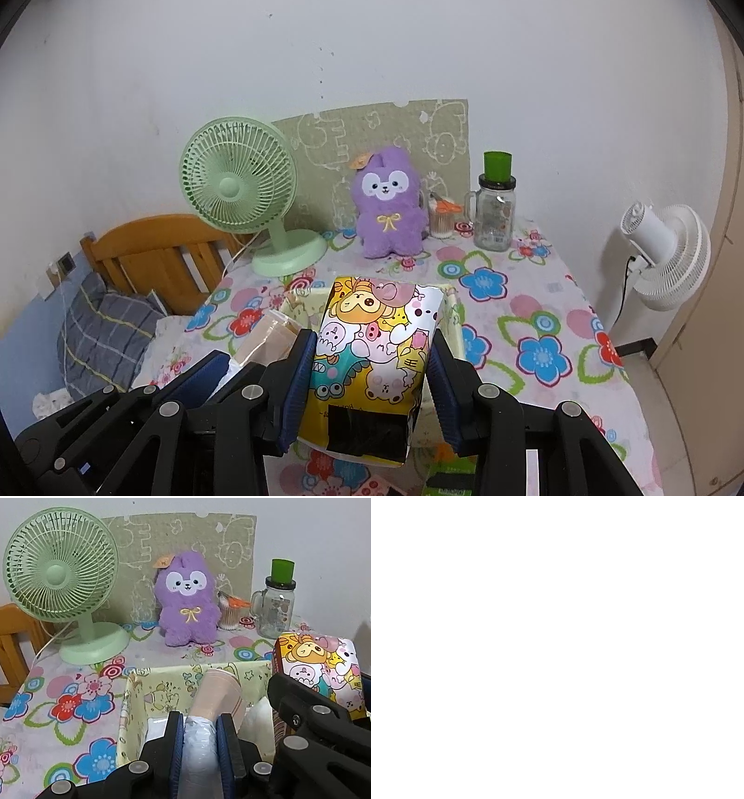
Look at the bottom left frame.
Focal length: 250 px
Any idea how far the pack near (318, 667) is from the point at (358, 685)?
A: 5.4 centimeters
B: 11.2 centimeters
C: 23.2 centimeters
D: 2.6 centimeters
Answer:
D
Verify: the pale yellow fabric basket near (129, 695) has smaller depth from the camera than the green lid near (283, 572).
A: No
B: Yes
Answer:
B
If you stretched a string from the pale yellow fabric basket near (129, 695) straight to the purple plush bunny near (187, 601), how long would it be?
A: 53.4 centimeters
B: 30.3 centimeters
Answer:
B
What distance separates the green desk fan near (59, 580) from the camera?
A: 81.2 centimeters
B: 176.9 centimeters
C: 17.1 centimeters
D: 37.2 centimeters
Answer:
D
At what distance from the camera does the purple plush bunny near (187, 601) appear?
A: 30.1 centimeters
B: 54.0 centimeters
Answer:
B
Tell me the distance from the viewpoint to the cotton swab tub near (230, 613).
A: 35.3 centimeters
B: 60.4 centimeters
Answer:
B
